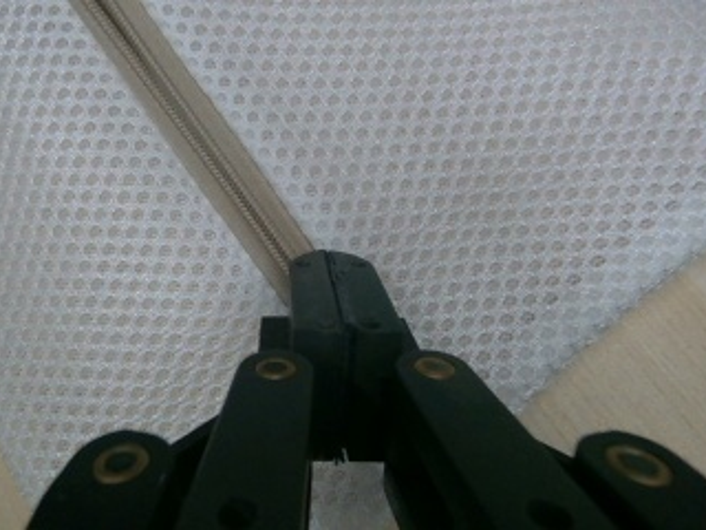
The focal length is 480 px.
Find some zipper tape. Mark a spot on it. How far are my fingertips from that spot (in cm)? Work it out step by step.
Where the fingertips would meet: pixel (323, 292), depth ≈ 11.2 cm
Zipper tape: pixel (195, 142), depth ≈ 12.2 cm
Ahead = object depth - fingertip depth = 12.2 - 11.2 = 1.0 cm
Right of the fingertips ≈ -3.2 cm
Down from the fingertips ≈ -3.8 cm
Total distance = sqrt(ahead^2 + right^2 + down^2) = sqrt(1.0^2 + (-3.2)^2 + (-3.8)^2) = 5.1 cm
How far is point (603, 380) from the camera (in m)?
0.11
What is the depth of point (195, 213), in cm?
11.9
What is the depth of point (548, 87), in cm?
11.4
